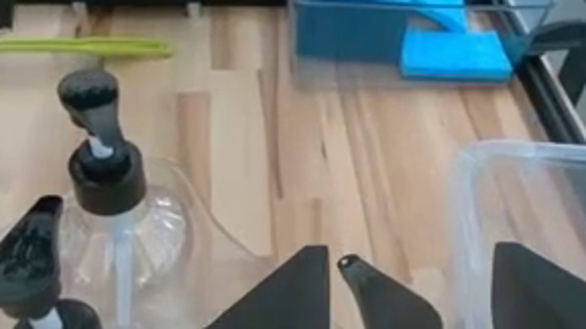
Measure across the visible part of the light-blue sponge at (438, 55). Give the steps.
Real size ≈ 10.3 cm
Edges: (401, 54), (507, 58)
Apparent size = √((507 − 401)² + (58 − 54)²) = 106 px
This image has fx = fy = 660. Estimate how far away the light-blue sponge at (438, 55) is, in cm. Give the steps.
Depth = focal length × real size / apparent size = 660 × 10.3 / 106 = 64.1 cm
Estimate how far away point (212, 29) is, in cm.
63.9
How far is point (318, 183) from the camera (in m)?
0.519
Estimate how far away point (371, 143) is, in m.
0.557
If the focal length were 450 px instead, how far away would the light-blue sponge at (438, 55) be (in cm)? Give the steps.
Depth = focal length × real size / apparent size = 450 × 10.3 / 106 = 43.7 cm
